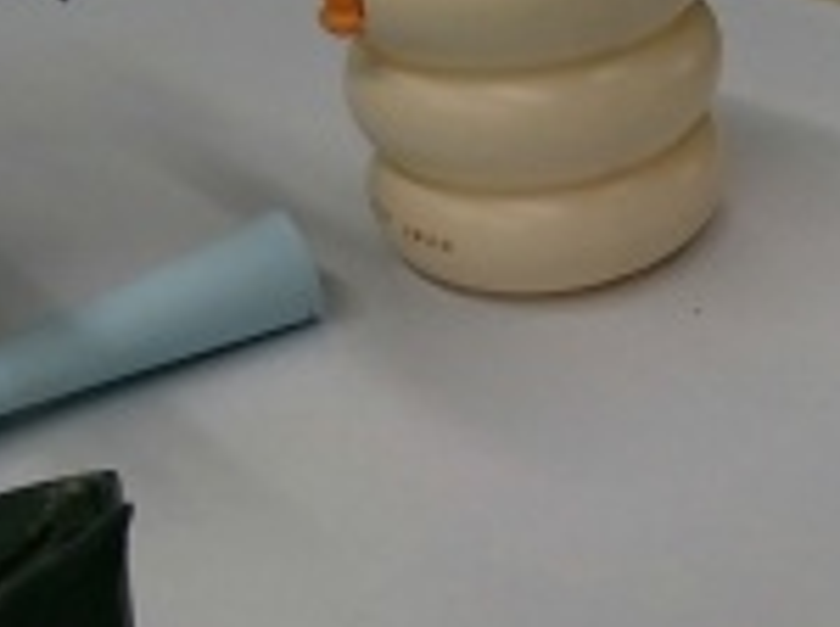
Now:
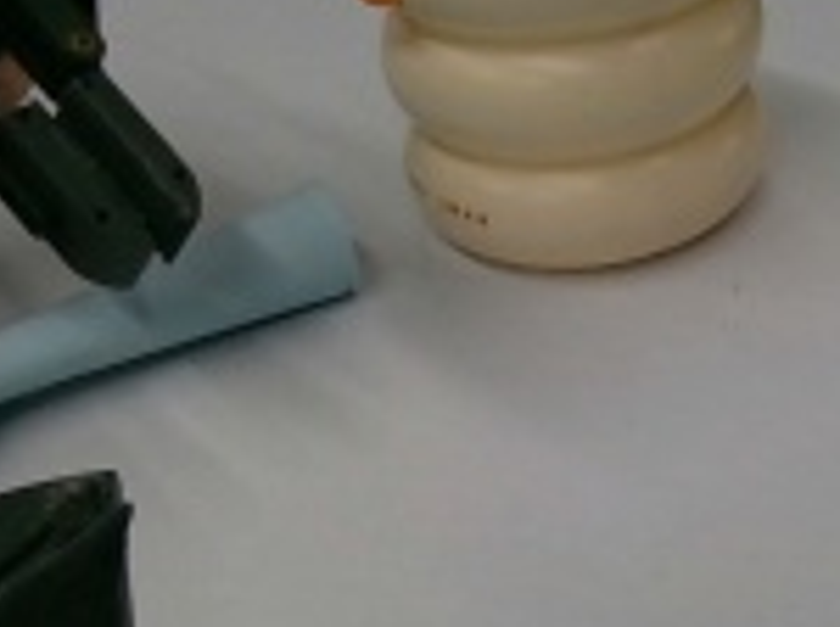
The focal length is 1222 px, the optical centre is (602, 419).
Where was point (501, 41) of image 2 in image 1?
[463, 70]
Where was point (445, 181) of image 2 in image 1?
[408, 208]
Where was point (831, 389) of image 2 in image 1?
[791, 411]
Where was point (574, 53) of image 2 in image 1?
[535, 81]
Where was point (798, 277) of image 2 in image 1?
[758, 301]
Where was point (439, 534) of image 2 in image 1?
[403, 558]
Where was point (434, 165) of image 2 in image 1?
[397, 192]
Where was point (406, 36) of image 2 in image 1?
[367, 65]
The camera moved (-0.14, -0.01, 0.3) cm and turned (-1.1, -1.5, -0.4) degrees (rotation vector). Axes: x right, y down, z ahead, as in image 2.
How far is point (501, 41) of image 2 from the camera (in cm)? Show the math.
Match in image 1: (463, 70)
Lens distortion: small
Corrected for the turn = (463, 70) rotated by (1.1, 1.5, 0.4) degrees = (497, 45)
Parallax in x = 497 - 501 = -4 px, too small to triangulate
Depth by eye ≈ 28.9 cm
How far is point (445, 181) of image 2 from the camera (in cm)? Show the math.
Match in image 1: (408, 208)
Lens distortion: small
Corrected for the turn = (408, 208) rotated by (1.1, 1.5, 0.4) degrees = (442, 183)
Parallax in x = 442 - 445 = -3 px, too small to triangulate
Depth by eye ≈ 32.2 cm
